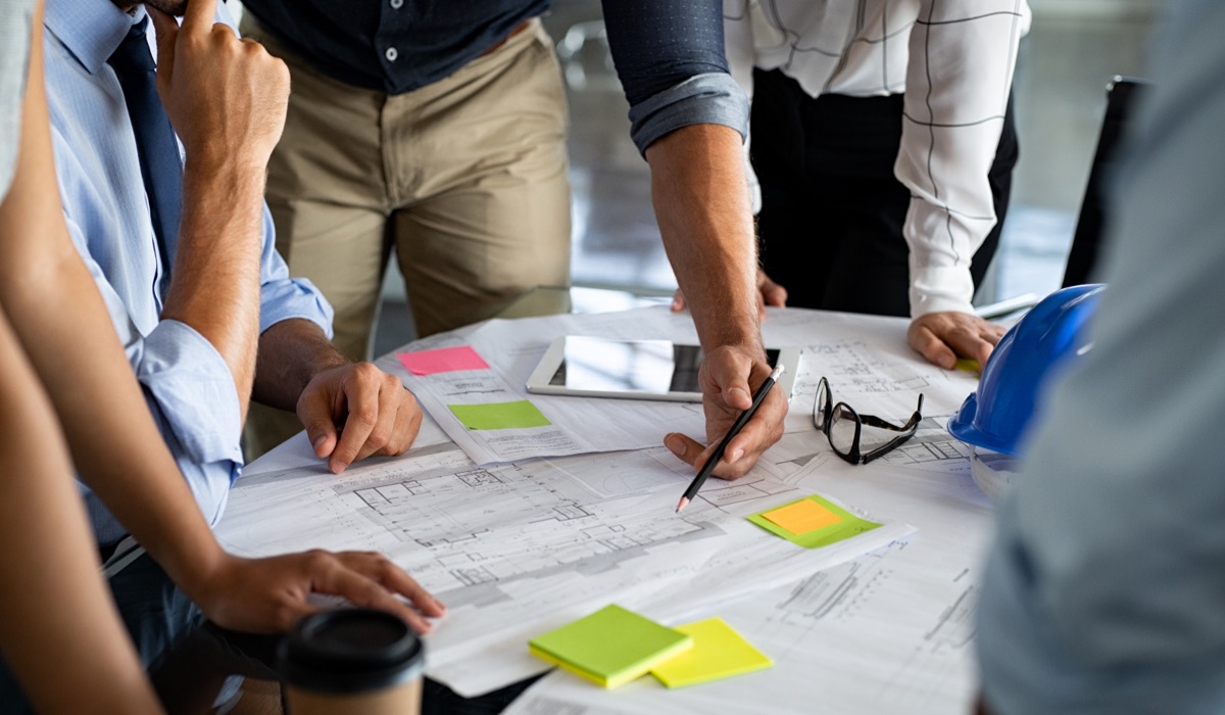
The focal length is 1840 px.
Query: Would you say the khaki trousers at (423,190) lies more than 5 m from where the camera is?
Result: no
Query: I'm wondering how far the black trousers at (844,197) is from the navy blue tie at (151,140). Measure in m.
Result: around 0.86 m
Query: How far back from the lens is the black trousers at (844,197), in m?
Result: around 2.14 m
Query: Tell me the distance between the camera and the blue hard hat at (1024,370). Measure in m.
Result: around 1.48 m
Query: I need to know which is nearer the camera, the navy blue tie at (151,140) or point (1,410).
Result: point (1,410)
